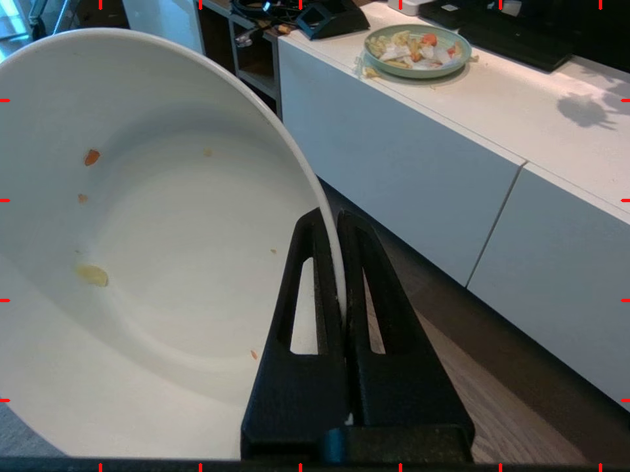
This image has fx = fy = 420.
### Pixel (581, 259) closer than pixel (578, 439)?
yes

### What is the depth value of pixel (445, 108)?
~700mm

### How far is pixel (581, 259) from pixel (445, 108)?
~305mm

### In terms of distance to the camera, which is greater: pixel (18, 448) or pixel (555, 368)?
pixel (555, 368)

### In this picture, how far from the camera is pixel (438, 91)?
~734mm

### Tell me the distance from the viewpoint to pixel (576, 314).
~652mm

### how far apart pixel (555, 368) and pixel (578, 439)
~130mm

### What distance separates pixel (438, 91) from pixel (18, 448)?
~961mm

